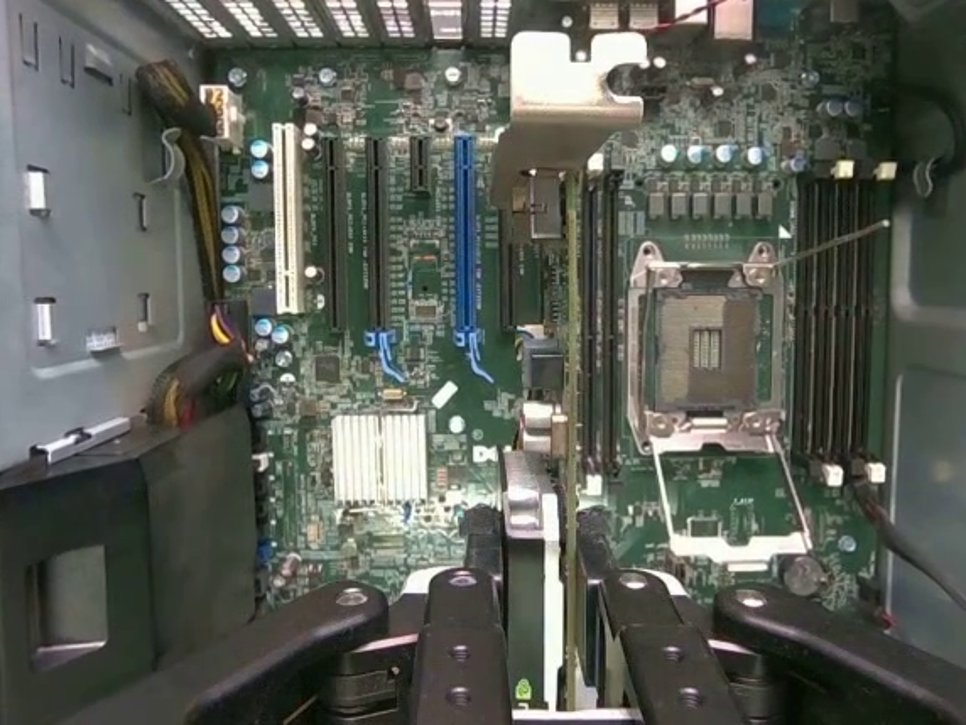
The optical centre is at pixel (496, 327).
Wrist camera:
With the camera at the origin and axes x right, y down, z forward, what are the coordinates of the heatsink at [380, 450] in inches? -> (-2.2, 2.3, 12.5)
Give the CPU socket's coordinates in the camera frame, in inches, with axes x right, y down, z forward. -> (3.9, -0.1, 12.6)
